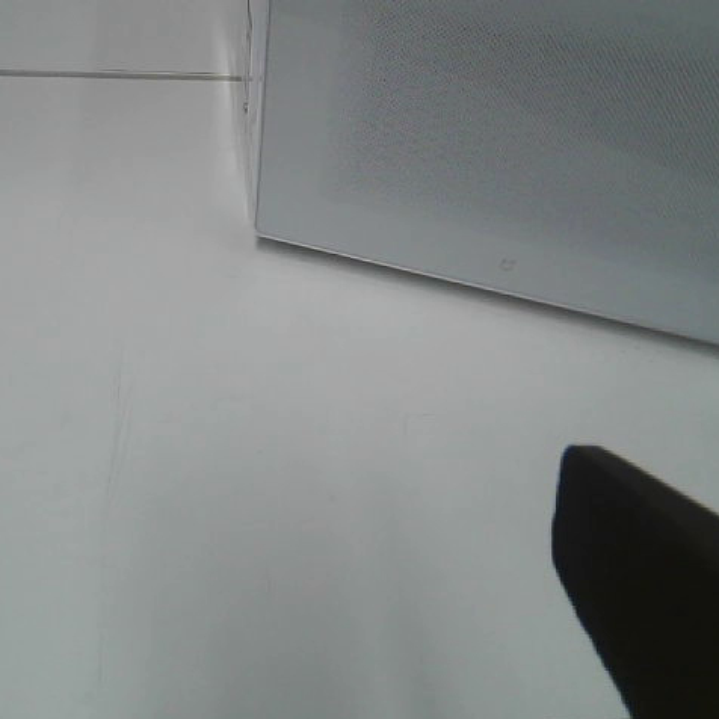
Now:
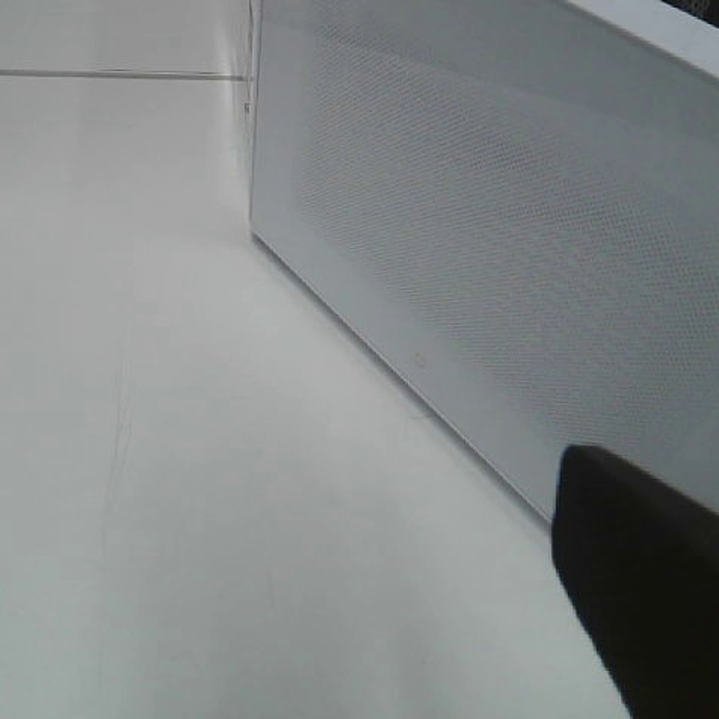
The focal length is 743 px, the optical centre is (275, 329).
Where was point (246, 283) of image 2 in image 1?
[245, 283]
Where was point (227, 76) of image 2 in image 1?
[226, 76]
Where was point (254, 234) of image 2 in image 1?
[260, 237]
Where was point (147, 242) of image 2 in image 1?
[146, 242]
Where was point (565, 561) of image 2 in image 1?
on the gripper
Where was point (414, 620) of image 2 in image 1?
[412, 621]
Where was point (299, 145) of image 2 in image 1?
[298, 146]
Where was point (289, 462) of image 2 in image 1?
[287, 463]
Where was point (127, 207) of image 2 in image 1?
[126, 208]
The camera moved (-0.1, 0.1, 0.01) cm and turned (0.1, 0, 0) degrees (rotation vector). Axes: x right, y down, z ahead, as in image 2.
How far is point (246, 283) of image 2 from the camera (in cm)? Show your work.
Same point in image 1: (245, 283)
Lens distortion: small
Corrected for the turn = (245, 283) rotated by (-0.1, 0, 0) degrees = (245, 284)
Disparity in x = 245 - 246 = -1 px, too small to triangulate
Depth ≈ 51.1 cm
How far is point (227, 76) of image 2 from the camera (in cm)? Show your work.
Same point in image 1: (226, 76)
Lens distortion: small
Corrected for the turn = (226, 76) rotated by (-0.1, 0, 0) degrees = (226, 77)
Disparity in x = 226 - 227 = -1 px, too small to triangulate
Depth ≈ 69.7 cm
